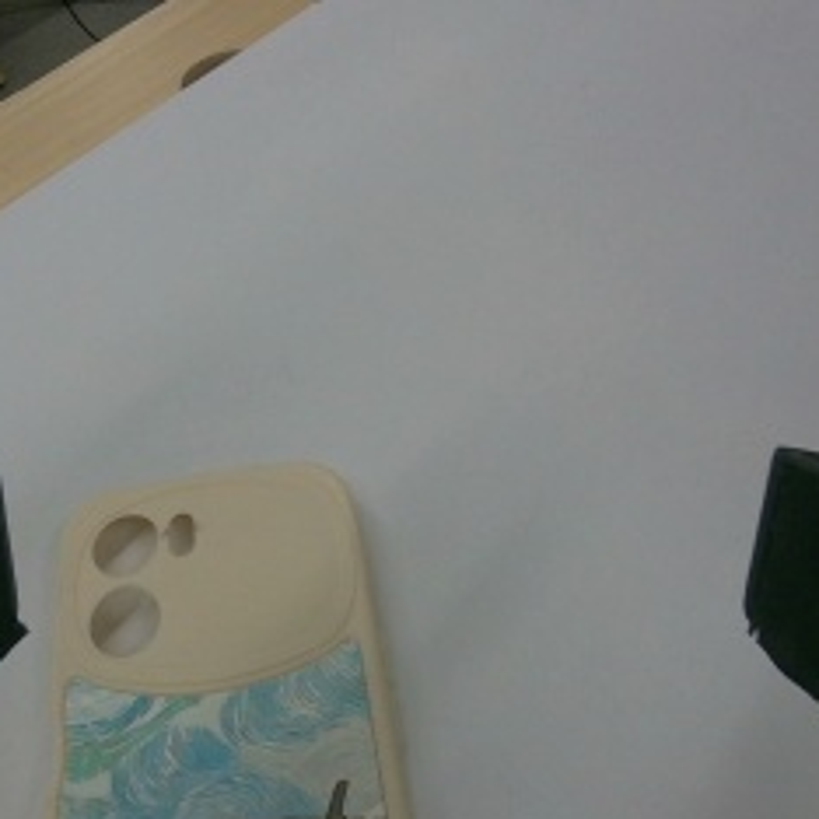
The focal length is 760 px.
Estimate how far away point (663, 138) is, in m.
0.295
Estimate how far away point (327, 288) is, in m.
0.267
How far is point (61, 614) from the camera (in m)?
0.202
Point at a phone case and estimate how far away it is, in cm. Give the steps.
Location: (225, 666)
Opposite edges: (57, 652), (379, 652)
Span in the image = 379 - 57 = 322 px
True span: about 8.3 cm
Depth = focal length * true span / span in the image = 760 * 8.3 / 322 = 19.6 cm
